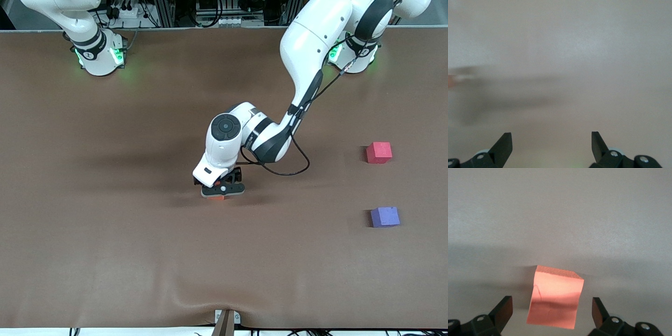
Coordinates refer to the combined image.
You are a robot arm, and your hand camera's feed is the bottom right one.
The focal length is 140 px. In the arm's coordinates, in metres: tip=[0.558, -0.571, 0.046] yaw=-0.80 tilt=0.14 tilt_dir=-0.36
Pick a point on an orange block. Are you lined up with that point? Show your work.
Orange block: at (555, 303)
Where the gripper would land: (552, 304)
Gap right in the image: about 0.002 m
Gap up in the image: about 0.006 m
Image right, in the arm's axes = (cos(yaw), sin(yaw)) = (cos(-0.80), sin(-0.80)) = (0.697, -0.717)
Image up, in the arm's axes = (-sin(yaw), cos(yaw)) = (0.717, 0.697)
Move = gap right * image right + gap up * image up = 0.002 * (0.697, -0.717) + 0.006 * (0.717, 0.697) = (0.006, 0.003) m
New position = tip + move = (0.558, -0.571) + (0.006, 0.003) = (0.564, -0.568) m
Length of the move = sqrt(0.006^2 + 0.003^2) = 0.007 m
Lined up (within 0.02 m)? 0.007 < 0.02, so yes
